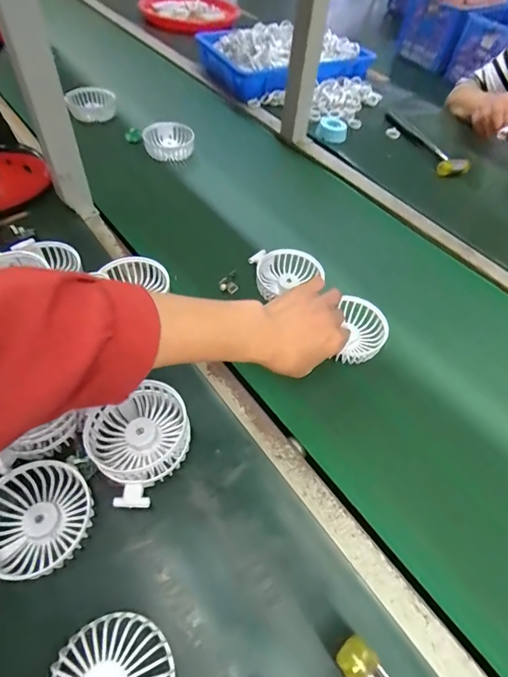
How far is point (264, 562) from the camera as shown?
33.8 centimetres

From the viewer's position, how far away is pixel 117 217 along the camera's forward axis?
3.440ft

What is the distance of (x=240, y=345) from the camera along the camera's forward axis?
319 millimetres

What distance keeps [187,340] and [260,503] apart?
0.174 meters

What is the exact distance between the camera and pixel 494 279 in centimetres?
59.2

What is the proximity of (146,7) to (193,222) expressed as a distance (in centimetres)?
59.9

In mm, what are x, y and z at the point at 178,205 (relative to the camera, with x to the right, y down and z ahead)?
(-205, -360, 1078)

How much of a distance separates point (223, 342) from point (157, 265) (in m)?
0.234

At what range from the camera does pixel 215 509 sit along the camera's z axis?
14.38 inches

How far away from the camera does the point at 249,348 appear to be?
32.7 centimetres

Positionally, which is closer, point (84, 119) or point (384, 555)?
point (384, 555)

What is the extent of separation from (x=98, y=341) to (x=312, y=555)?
0.831 ft

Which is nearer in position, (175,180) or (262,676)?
(262,676)

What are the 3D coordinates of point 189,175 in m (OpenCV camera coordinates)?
(-0.162, -0.410, 1.001)

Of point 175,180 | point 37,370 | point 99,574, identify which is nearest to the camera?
point 37,370

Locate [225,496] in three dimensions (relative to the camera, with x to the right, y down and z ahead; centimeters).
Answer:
(-2.7, 14.8, 37.2)

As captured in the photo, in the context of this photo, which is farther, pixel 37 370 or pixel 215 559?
pixel 215 559

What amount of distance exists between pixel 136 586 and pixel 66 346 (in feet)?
0.745

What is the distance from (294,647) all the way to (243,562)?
0.071 metres

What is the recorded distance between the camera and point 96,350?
243mm

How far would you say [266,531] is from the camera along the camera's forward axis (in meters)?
0.352

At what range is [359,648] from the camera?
0.855 feet

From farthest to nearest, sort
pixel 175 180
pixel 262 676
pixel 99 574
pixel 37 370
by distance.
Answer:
pixel 175 180 → pixel 99 574 → pixel 262 676 → pixel 37 370
